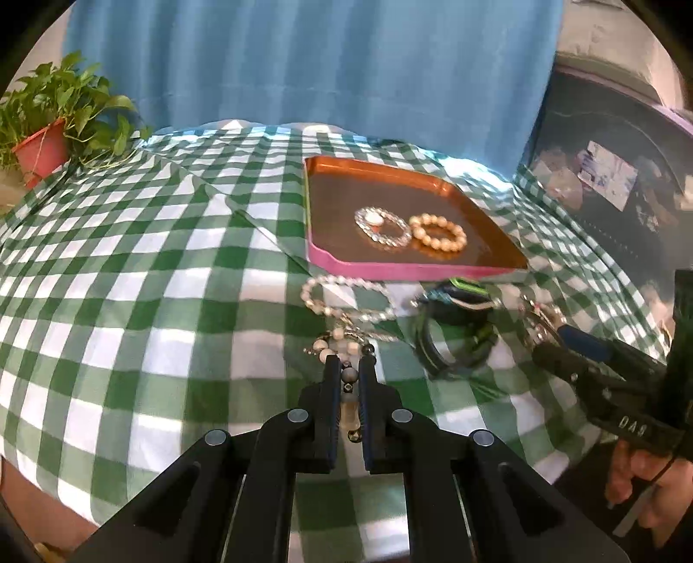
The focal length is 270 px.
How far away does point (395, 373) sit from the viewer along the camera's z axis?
15.6cm

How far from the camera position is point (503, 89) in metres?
0.413

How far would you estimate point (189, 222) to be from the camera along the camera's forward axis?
223 mm

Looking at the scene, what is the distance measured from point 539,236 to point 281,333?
1.568 ft

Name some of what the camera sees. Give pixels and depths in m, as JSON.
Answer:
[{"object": "checked cloth", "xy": [130, 303], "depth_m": 0.147}]

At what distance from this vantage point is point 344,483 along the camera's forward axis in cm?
10.5

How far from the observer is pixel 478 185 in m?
0.515

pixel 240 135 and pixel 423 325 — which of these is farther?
pixel 240 135

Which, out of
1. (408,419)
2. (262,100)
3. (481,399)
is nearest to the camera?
(408,419)

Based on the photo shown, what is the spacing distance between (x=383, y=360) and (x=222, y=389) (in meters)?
0.097

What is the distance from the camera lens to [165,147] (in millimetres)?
375

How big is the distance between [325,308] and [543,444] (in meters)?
0.189

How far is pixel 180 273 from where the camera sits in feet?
0.577

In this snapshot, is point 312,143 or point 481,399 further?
point 312,143

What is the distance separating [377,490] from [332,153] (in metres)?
0.477

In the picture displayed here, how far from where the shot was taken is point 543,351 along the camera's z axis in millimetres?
141

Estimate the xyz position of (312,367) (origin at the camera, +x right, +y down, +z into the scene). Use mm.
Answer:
(-20, 43, 149)

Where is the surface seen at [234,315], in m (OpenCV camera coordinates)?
(-0.073, 0.015, 0.161)
